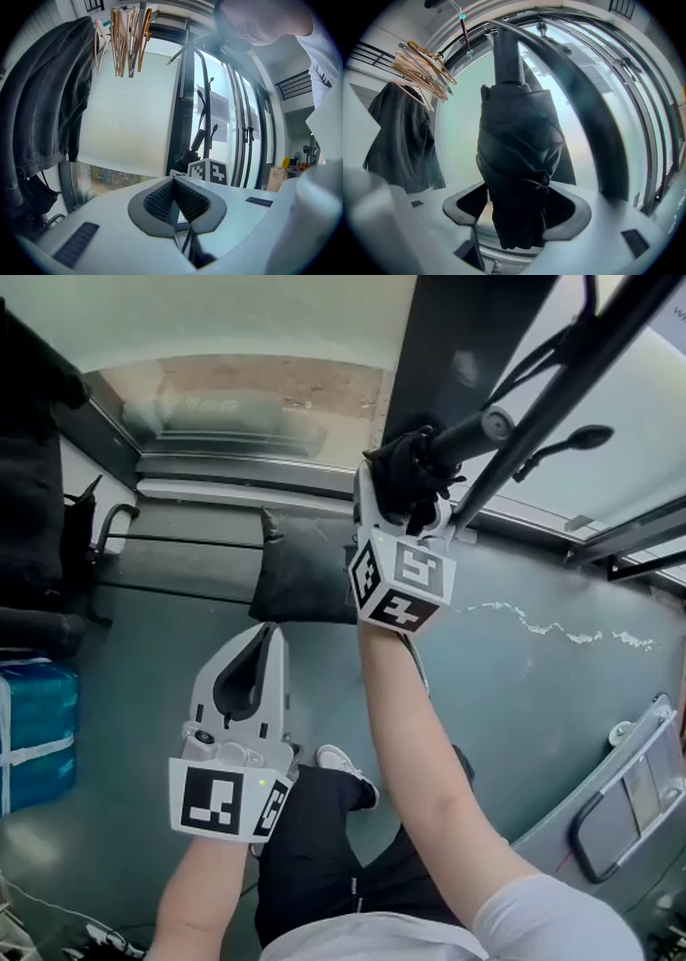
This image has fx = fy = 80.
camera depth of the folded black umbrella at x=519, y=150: 6.1 cm
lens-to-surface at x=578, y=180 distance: 29.2 cm
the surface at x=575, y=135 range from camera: 30.8 cm
